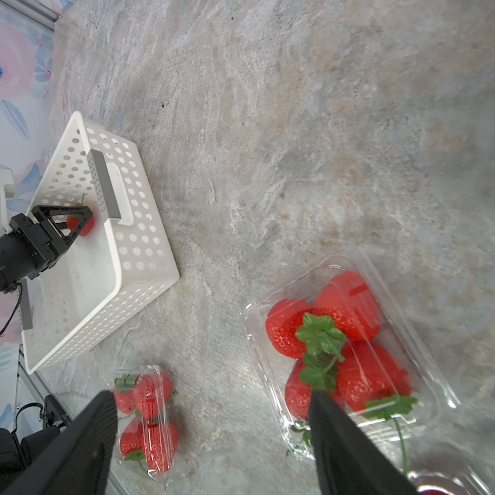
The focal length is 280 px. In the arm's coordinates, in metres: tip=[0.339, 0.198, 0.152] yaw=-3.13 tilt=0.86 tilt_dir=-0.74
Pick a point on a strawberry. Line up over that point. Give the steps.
Strawberry: at (72, 221)
Spot straight below the gripper: (324, 345)
Gap right in the image ≈ -0.384 m
Gap up in the image ≈ 0.114 m
Image right, in the arm's axes = (cos(yaw), sin(yaw)) = (cos(-3.13), sin(-3.13)) = (-1.000, -0.012)
Image up, in the arm's axes = (-sin(yaw), cos(yaw)) = (0.012, -1.000)
Move = gap right · image right + gap up · image up = -0.384 · (-1.000, -0.012) + 0.114 · (0.012, -1.000) = (0.385, -0.109) m
New position = tip + move = (0.339, 0.198) + (0.385, -0.109) = (0.724, 0.089) m
Length of the move = √(0.385² + (-0.109)²) = 0.400 m
Lined up already (within 0.02 m)? 0.400 ≥ 0.02, so no
